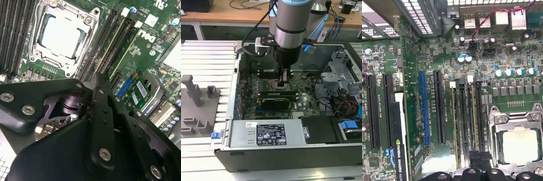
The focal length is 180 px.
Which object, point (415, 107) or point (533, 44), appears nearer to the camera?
point (415, 107)

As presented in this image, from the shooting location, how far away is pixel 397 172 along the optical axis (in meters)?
0.160

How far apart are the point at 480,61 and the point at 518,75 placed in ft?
0.165

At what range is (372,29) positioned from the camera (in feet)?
0.655

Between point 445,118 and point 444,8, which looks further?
point 445,118

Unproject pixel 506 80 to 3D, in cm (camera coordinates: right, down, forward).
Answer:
(6.9, -1.2, 22.2)

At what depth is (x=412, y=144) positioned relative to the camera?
0.548 feet

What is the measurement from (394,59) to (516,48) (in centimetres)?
15.4

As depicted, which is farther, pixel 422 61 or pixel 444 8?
pixel 422 61

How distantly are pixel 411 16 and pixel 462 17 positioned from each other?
2.78 inches

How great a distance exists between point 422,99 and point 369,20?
0.096 m

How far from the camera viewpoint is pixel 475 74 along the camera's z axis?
225 mm

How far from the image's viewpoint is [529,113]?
0.715 ft

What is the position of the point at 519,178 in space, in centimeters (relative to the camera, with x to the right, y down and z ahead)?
(3.9, 5.2, 10.2)

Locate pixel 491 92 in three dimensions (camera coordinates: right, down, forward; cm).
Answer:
(4.9, 0.3, 22.3)

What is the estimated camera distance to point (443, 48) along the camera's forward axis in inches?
8.96

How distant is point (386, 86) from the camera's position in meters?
0.224

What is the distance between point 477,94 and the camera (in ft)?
0.729

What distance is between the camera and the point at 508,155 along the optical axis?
0.710 ft

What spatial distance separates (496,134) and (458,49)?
116 mm

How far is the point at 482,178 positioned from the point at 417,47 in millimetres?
154
